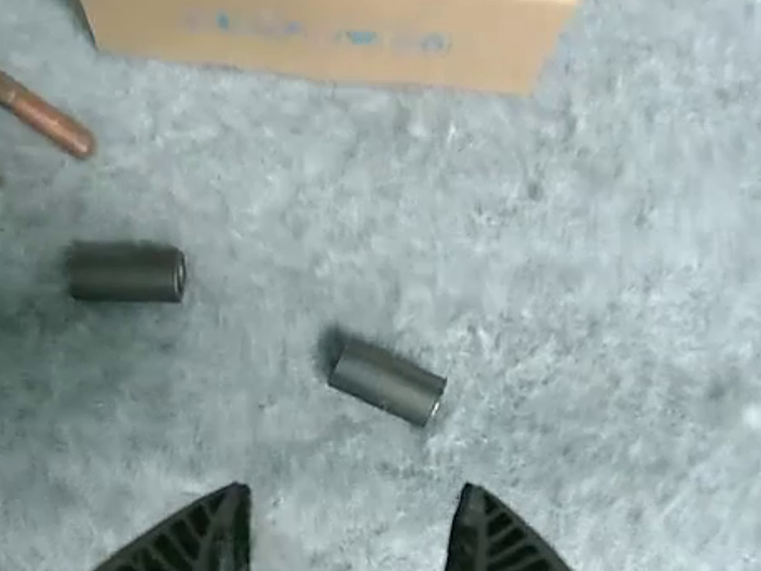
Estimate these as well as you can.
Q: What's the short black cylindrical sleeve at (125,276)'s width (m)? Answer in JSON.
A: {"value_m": 0.019}
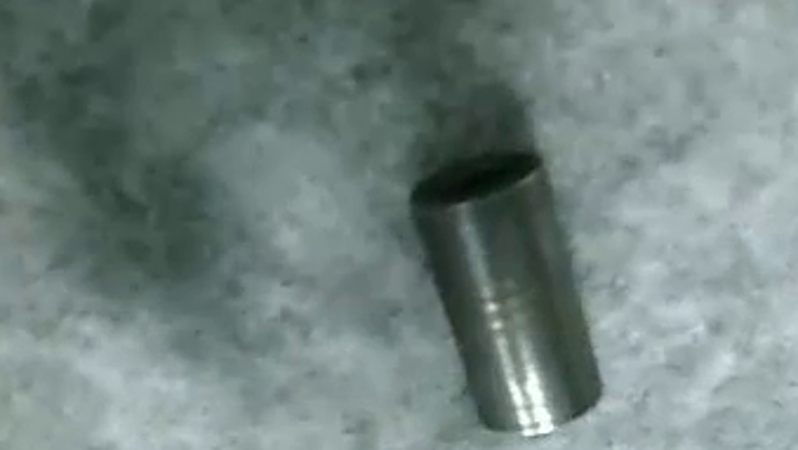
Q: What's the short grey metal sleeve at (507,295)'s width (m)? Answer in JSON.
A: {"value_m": 0.017}
